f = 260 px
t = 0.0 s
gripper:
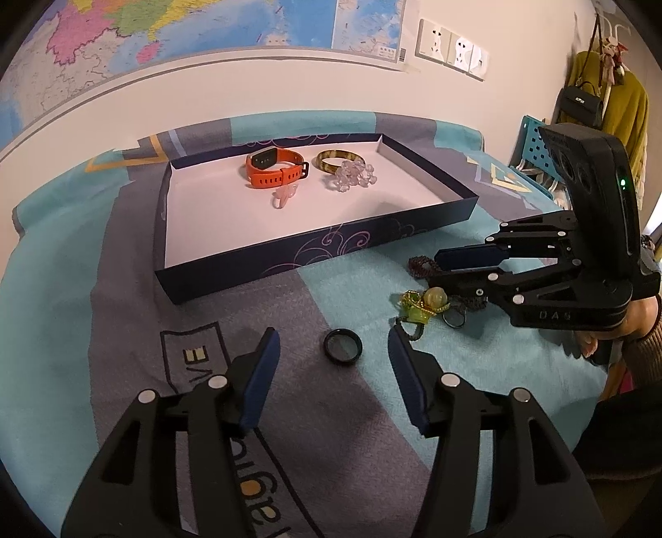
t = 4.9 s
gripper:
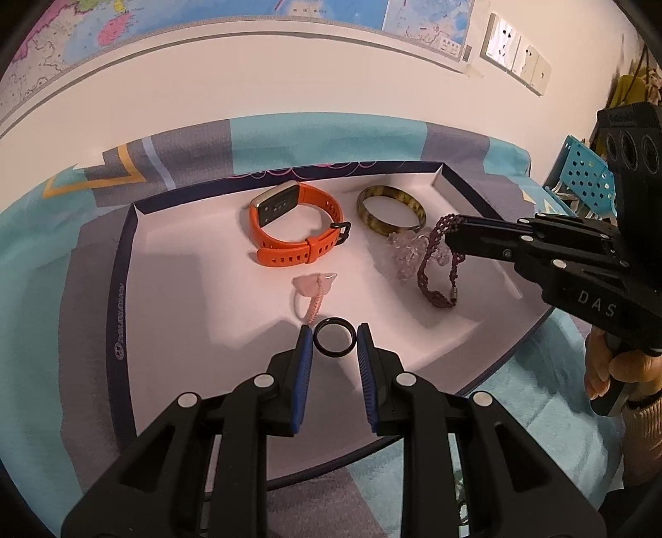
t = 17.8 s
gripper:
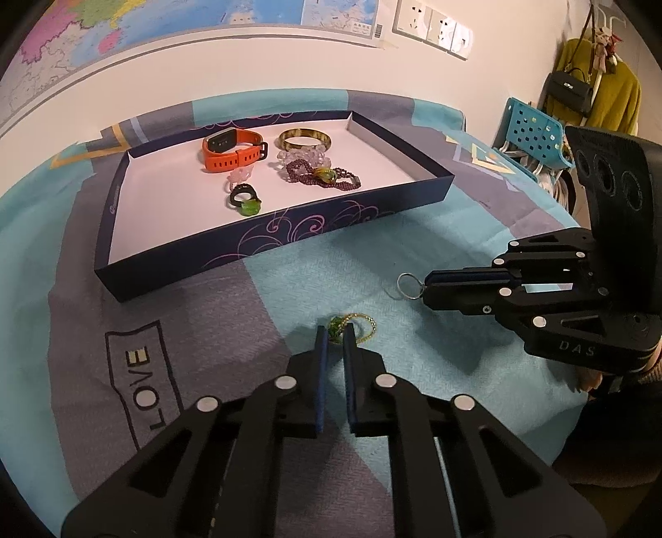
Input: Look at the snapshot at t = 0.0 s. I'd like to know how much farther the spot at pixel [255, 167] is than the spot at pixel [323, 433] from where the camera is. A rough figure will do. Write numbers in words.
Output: Sixteen centimetres
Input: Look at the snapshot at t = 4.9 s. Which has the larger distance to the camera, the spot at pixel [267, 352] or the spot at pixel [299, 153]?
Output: The spot at pixel [299, 153]
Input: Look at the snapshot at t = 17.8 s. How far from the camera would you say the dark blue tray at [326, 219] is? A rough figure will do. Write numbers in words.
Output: Seventeen centimetres
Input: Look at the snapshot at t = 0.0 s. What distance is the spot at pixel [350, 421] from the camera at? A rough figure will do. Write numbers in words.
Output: Eleven centimetres
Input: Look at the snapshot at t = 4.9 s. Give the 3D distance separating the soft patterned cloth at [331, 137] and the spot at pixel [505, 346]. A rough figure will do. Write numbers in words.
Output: Twenty-seven centimetres
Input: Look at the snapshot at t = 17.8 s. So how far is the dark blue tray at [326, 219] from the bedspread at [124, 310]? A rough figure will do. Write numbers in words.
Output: Fifteen centimetres
